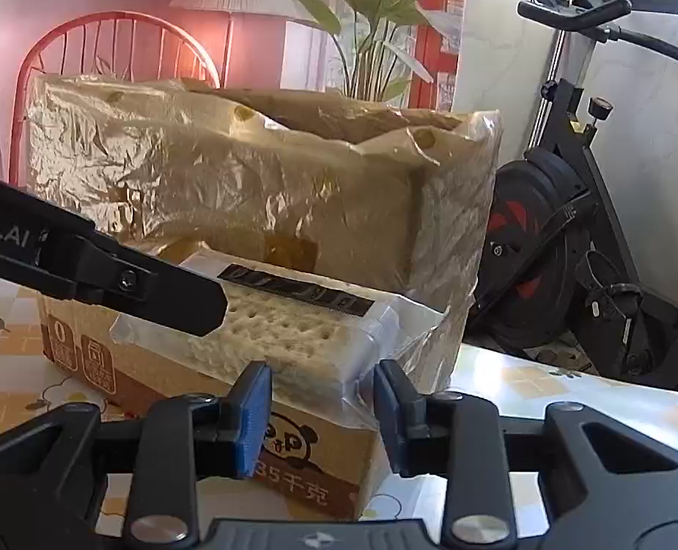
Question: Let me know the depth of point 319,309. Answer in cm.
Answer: About 15.6 cm from the camera.

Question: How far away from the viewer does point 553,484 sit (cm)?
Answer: It's 7.8 cm away.

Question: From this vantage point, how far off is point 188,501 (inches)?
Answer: Its depth is about 2.5 in.

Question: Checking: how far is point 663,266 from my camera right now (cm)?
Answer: Maybe 119.5 cm.

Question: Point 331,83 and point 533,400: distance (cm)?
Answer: Approximately 78.7 cm.

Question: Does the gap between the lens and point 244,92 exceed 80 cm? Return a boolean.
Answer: false

